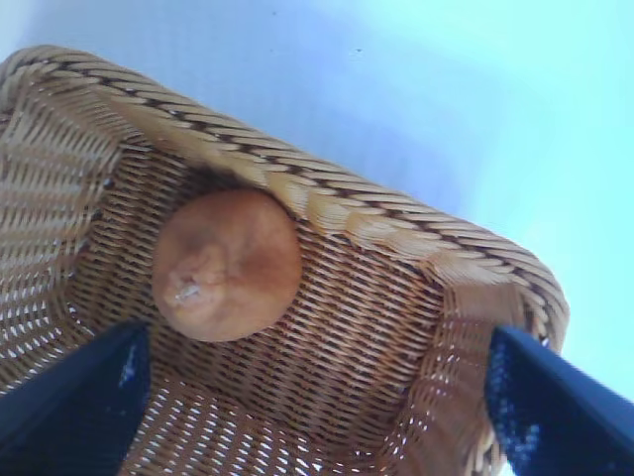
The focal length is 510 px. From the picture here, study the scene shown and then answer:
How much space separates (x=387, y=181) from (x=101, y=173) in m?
0.172

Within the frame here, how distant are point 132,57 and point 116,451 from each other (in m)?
0.265

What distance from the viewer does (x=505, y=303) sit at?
9.22 inches

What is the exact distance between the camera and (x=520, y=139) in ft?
0.993

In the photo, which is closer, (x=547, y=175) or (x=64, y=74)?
(x=64, y=74)

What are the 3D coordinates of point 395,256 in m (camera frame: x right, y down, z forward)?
(0.044, 0.017, 0.293)

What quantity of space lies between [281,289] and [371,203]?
8.1cm

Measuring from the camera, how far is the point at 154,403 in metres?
0.295

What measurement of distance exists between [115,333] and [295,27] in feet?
0.806

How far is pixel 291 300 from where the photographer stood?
0.295m

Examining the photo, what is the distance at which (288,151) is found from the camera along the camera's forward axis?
226 mm

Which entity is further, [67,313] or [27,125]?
[67,313]

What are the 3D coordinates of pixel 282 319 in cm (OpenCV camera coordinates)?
(-2.3, 5.7, 30.8)

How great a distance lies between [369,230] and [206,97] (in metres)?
0.135

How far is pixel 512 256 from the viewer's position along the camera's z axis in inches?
8.42

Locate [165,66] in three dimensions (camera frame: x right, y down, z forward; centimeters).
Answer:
(-9.4, -9.7, 31.0)

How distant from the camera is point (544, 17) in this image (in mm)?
300

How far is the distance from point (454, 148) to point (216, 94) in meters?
0.147

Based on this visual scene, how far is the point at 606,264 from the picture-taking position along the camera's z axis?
30.3cm

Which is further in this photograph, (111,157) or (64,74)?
(111,157)

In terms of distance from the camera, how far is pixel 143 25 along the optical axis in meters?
0.310
